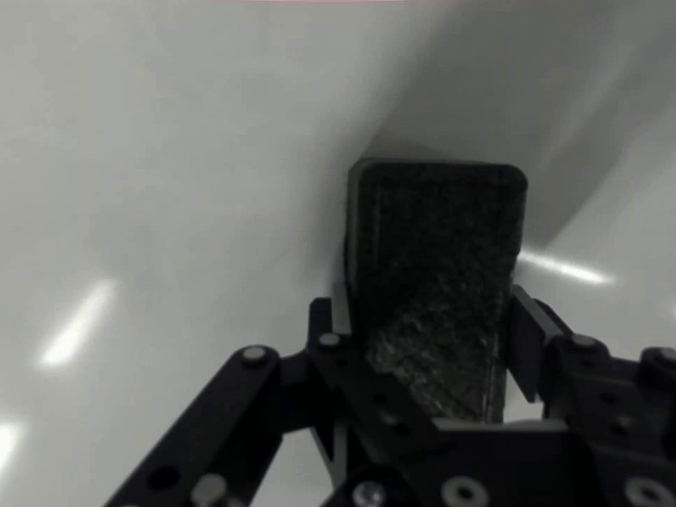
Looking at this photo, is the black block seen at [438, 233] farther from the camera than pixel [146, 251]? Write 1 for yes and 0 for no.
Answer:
0
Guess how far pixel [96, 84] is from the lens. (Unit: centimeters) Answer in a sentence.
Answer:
It's 15.1cm away.
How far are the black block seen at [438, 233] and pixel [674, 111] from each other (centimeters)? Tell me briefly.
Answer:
About 9.2cm apart.
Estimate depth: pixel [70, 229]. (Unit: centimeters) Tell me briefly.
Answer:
Somewhere near 16.7cm.
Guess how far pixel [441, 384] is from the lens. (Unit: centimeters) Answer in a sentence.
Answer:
Pixel [441, 384] sits about 15.0cm away.
